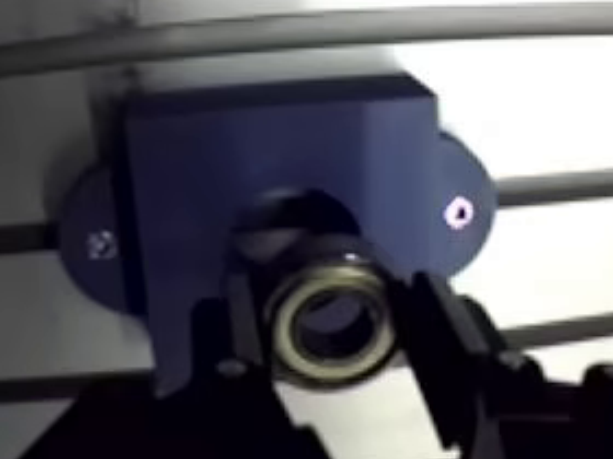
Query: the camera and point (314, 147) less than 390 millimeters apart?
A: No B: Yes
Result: B: Yes
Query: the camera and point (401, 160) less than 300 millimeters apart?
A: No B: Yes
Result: B: Yes
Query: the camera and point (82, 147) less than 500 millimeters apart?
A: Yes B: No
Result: A: Yes
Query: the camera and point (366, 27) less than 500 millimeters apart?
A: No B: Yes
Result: B: Yes
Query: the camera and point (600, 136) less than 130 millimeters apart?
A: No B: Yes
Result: A: No
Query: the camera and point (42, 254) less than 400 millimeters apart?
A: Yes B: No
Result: A: Yes
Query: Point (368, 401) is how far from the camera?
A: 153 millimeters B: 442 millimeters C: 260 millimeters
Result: C: 260 millimeters
